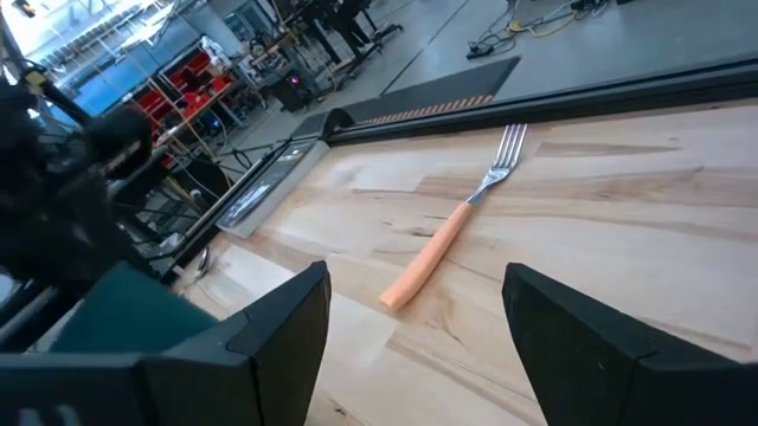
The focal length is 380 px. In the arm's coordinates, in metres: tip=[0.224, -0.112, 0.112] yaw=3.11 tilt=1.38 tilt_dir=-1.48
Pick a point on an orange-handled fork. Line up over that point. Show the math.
Orange-handled fork: pixel (456, 225)
Where the gripper would land: below the picture
Error right in the picture ≈ -0.018 m
Error up in the picture ≈ 0.179 m
Picture right, in the arm's axes = (cos(yaw), sin(yaw)) = (cos(3.11), sin(3.11)) = (-1.000, 0.032)
Picture up, in the arm's axes = (-sin(yaw), cos(yaw)) = (-0.032, -1.000)
Move = error right × picture right + error up × picture up = -0.018 × (-1.000, 0.032) + 0.179 × (-0.032, -1.000) = (0.012, -0.180) m
New position = tip + move = (0.224, -0.112) + (0.012, -0.180) = (0.236, -0.292) m
Distance to move = √(0.012² + (-0.180)²) = 0.180 m
Lined up already (within 0.02 m)? 0.180 ≥ 0.02, so no
